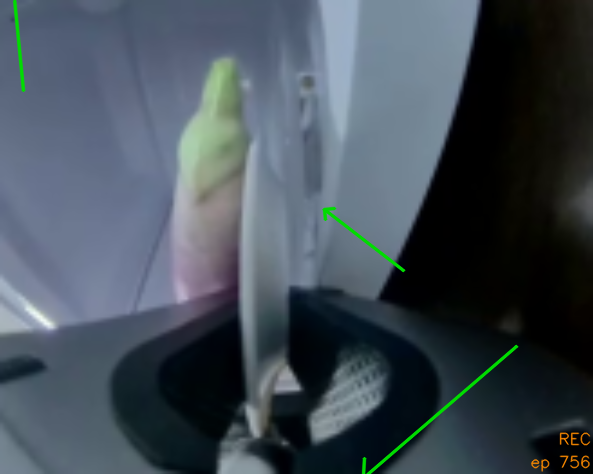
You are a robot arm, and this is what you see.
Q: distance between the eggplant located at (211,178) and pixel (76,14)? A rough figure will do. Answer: 19 cm.
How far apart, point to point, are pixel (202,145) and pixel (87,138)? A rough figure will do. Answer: 18 cm.
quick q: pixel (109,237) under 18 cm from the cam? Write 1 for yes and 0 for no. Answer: 0
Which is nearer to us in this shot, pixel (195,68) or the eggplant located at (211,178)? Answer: The eggplant located at (211,178).
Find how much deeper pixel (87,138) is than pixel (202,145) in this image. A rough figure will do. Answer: 9 cm.
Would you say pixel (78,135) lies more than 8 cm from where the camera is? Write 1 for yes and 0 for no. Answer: 1
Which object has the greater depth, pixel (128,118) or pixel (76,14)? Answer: Pixel (128,118).
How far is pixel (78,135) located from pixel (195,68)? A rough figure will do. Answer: 15 cm.
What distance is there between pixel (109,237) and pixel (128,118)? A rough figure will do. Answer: 14 cm.
